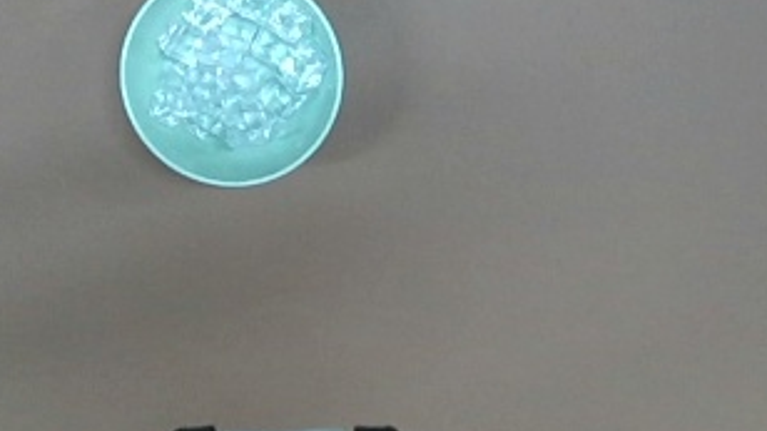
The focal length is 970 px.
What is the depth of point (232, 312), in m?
0.657
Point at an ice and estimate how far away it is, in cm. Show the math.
Pixel: (230, 61)
Edge pixels: (172, 23), (300, 109)
Size in the image = √((300 − 172)² + (109 − 23)²) = 154 px
True size ≈ 9.5 cm
Depth = focal length × true size / size in the image = 970 × 9.5 / 154 = 59.8 cm
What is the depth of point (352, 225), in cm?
64.4
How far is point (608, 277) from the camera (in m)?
0.648
